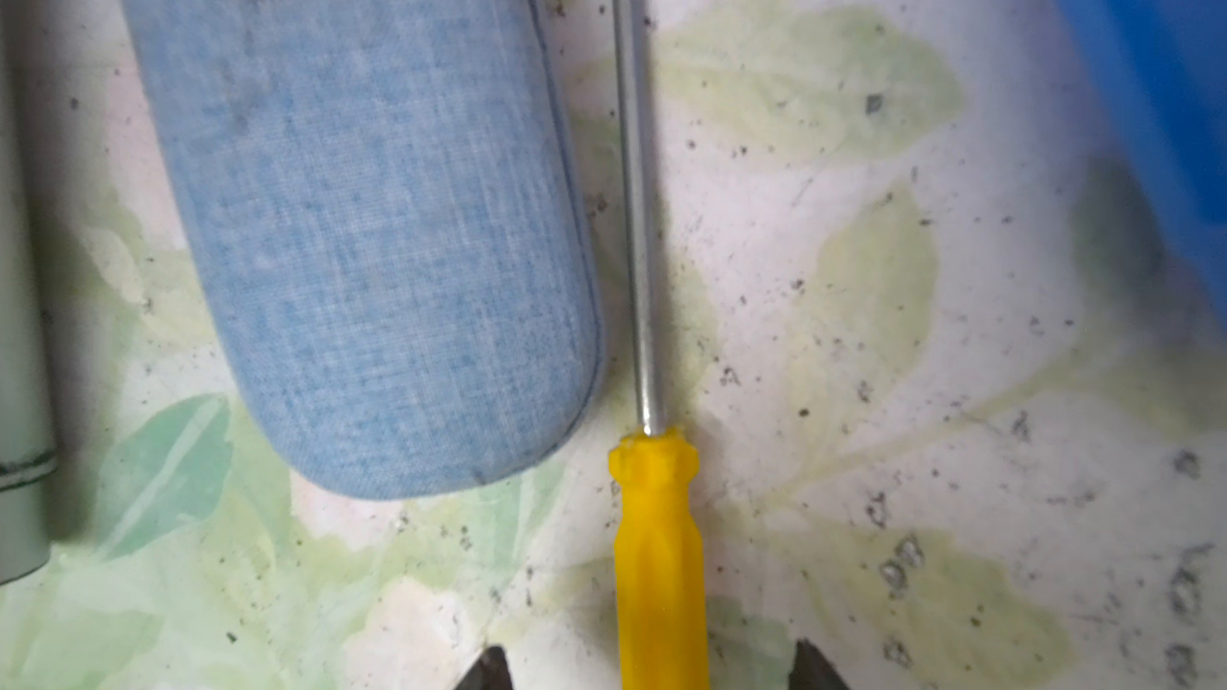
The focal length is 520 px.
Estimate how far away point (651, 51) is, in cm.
10.2
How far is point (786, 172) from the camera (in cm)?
10.1
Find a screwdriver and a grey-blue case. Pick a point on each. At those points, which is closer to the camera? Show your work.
Screwdriver: pixel (657, 569), depth ≈ 9.7 cm
Grey-blue case: pixel (370, 192), depth ≈ 7.6 cm
Compare the depths: 7.6 < 9.7
Answer: grey-blue case
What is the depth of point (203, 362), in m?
0.12
